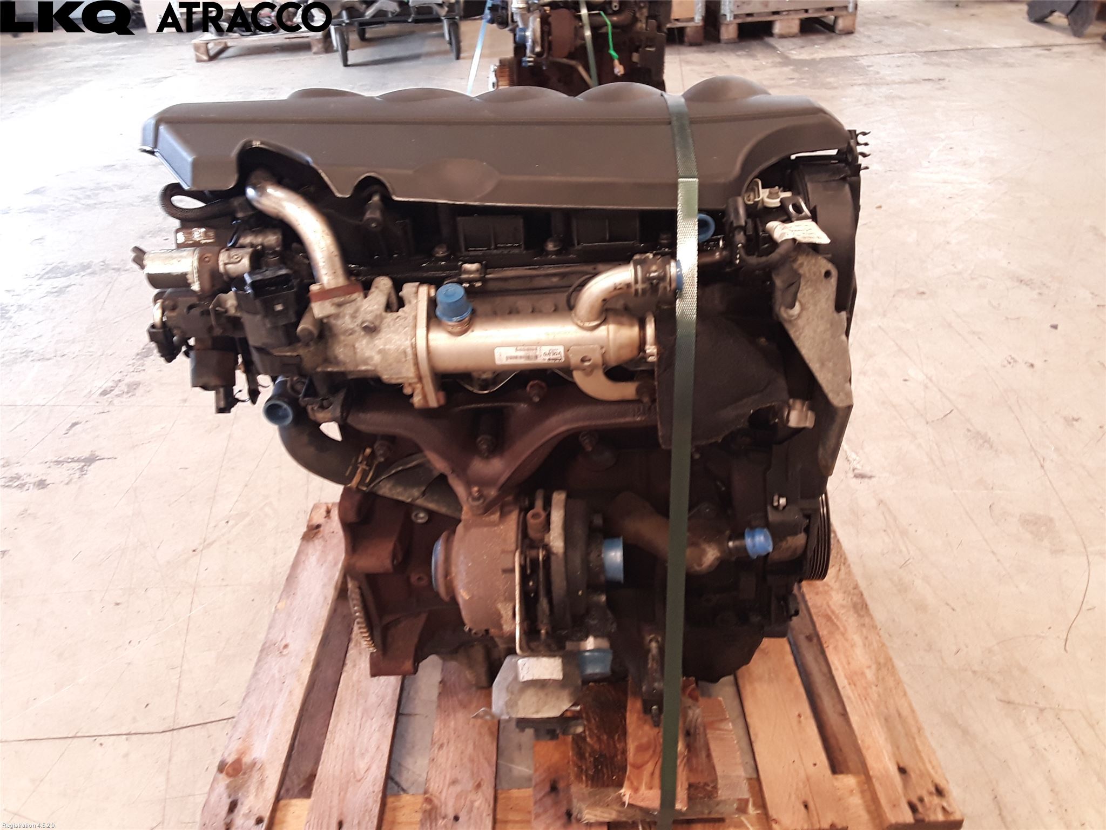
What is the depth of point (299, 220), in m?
0.700
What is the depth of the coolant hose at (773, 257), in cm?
78.5
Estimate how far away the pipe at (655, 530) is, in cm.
87.5
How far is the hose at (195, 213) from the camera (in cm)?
74.5
